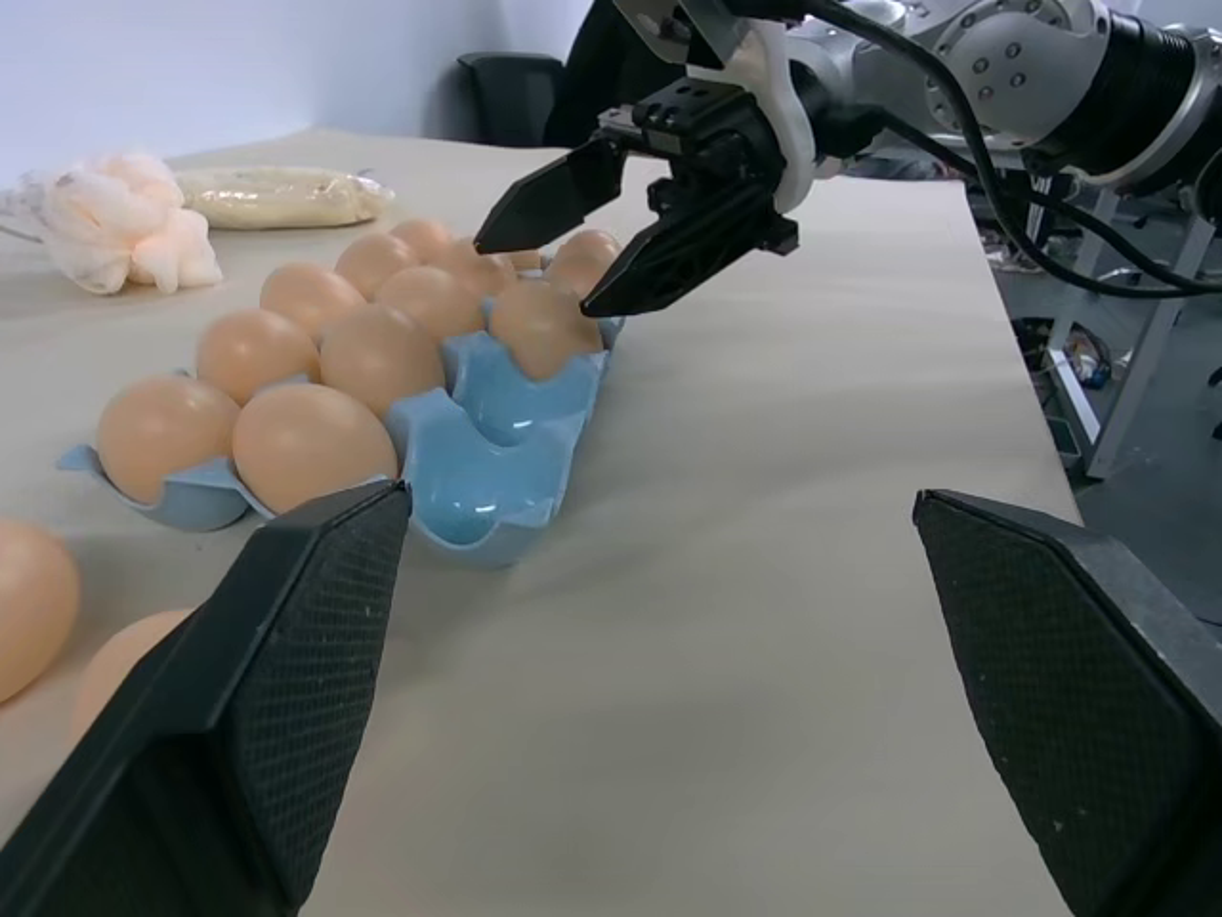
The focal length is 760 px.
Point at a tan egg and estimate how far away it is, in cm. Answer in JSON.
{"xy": [41, 577], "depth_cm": 17.4}
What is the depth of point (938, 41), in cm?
27.9
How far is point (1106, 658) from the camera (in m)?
0.07
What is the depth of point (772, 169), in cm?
26.3
